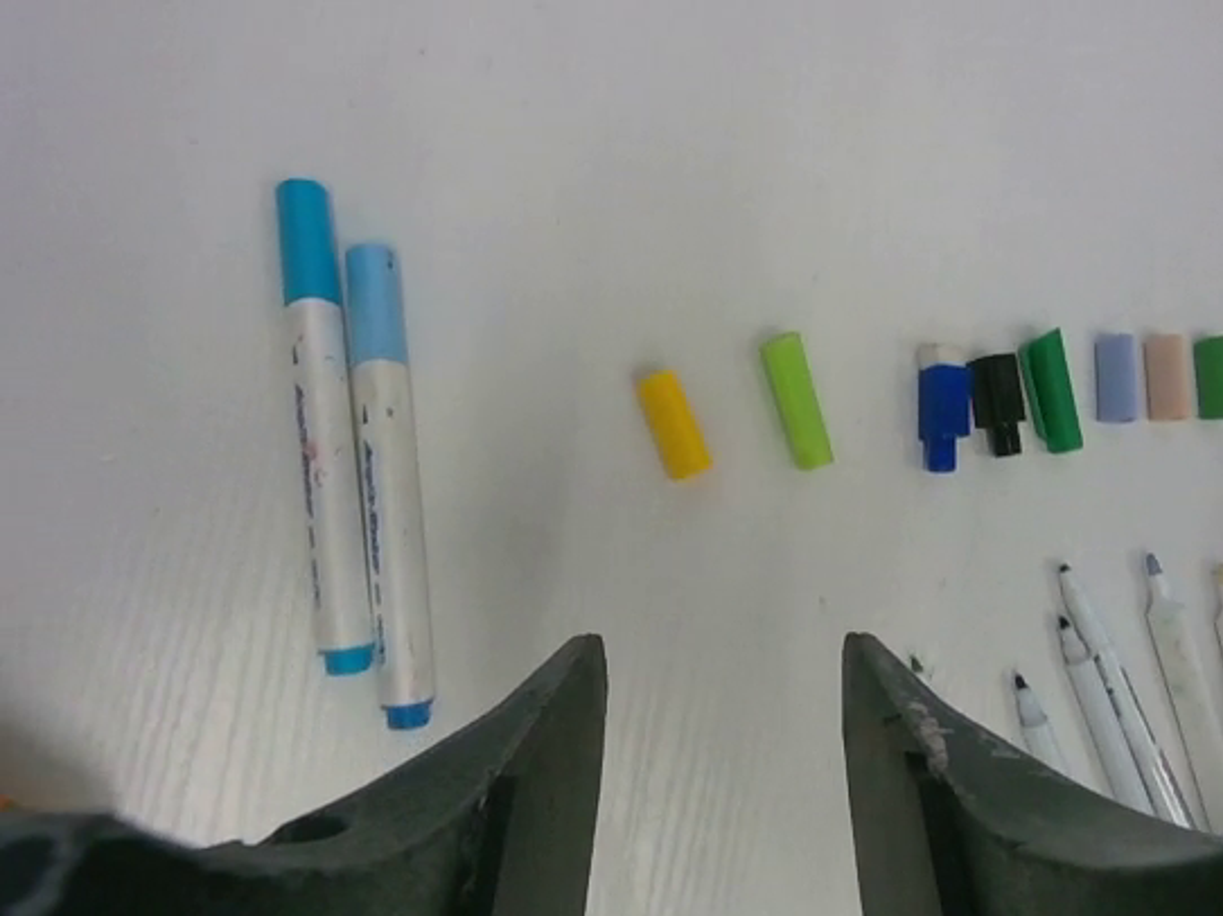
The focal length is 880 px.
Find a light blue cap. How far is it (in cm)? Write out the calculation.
Pixel: (373, 269)
Edge pixels: (372, 244), (379, 356)
Size in pixels = √((379 - 372)² + (356 - 244)²) = 112 px
True size ≈ 2.8 cm
Depth = focal length × true size / size in pixels = 880 × 2.8 / 112 = 22.0 cm
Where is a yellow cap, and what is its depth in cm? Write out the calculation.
Pixel: (660, 389)
Edge pixels: (654, 372), (692, 476)
Size in pixels = √((692 - 654)² + (476 - 372)²) = 111 px
True size ≈ 3.1 cm
Depth = focal length × true size / size in pixels = 880 × 3.1 / 111 = 24.6 cm
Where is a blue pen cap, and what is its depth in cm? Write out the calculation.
Pixel: (303, 204)
Edge pixels: (303, 178), (312, 299)
Size in pixels = √((312 - 303)² + (299 - 178)²) = 121 px
True size ≈ 3.0 cm
Depth = focal length × true size / size in pixels = 880 × 3.0 / 121 = 21.8 cm
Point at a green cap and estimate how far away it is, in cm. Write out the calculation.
Pixel: (784, 359)
Edge pixels: (777, 337), (818, 467)
Size in pixels = √((818 - 777)² + (467 - 337)²) = 136 px
True size ≈ 4.0 cm
Depth = focal length × true size / size in pixels = 880 × 4.0 / 136 = 25.9 cm
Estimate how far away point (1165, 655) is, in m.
0.31
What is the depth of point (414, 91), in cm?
23.3
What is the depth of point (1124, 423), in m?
0.31
